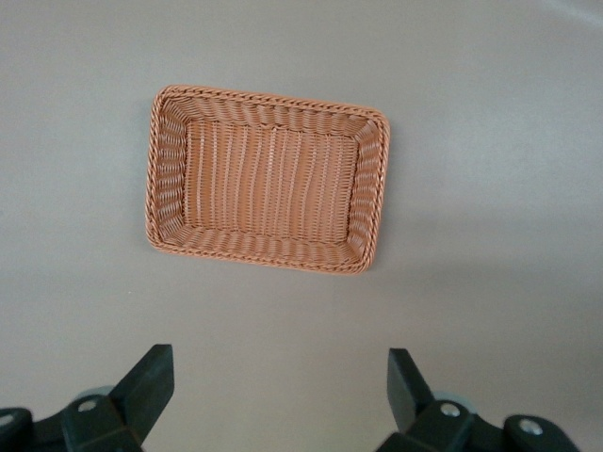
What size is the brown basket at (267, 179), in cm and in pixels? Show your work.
True span ≈ 34.2 cm
Edge pixels: (149, 164), (382, 194)
Apparent span = √((382 − 149)² + (194 − 164)²) = 235 px
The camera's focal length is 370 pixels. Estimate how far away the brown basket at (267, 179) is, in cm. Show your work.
Distance = focal length × true span / apparent span = 370 × 34.2 / 235 = 53.8 cm
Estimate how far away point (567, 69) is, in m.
0.570
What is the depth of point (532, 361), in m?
0.631
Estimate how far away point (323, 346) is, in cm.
63.0
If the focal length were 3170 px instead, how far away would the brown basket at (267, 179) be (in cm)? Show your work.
Distance = focal length × true span / apparent span = 3170 × 34.2 / 235 = 461.3 cm
